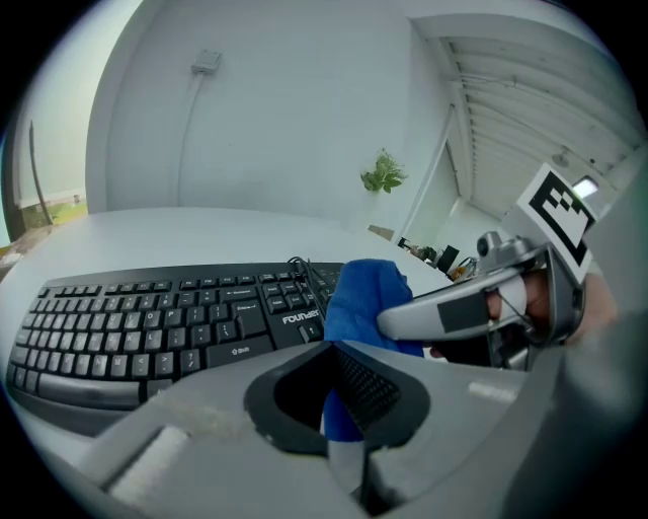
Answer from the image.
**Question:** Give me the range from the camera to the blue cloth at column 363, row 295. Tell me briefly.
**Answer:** Around 10.5 cm.

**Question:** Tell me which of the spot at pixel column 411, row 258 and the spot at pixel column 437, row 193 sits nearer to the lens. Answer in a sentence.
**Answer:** The closer one is the spot at pixel column 411, row 258.

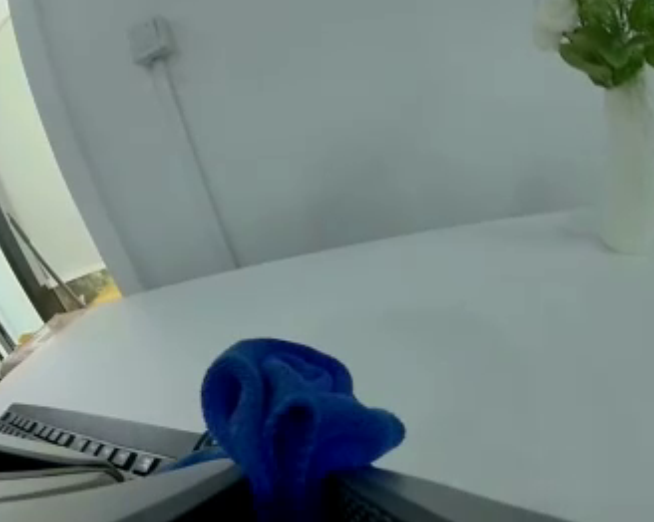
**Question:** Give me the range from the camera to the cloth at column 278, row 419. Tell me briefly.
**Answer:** Around 8.6 cm.

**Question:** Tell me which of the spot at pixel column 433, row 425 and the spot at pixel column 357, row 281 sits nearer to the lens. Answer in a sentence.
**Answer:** The closer one is the spot at pixel column 433, row 425.

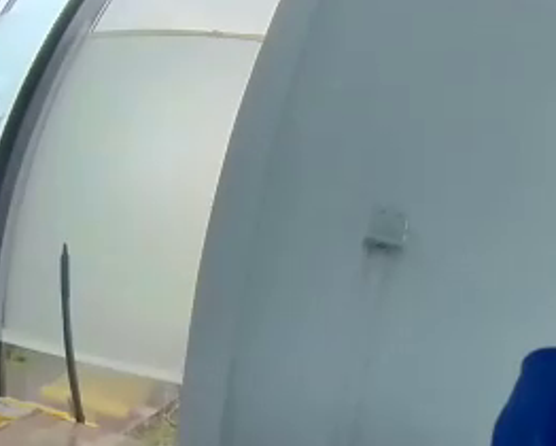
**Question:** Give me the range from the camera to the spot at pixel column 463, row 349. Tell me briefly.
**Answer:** Around 58.9 cm.

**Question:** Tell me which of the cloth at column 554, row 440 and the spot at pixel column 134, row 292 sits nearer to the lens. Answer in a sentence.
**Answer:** The closer one is the cloth at column 554, row 440.

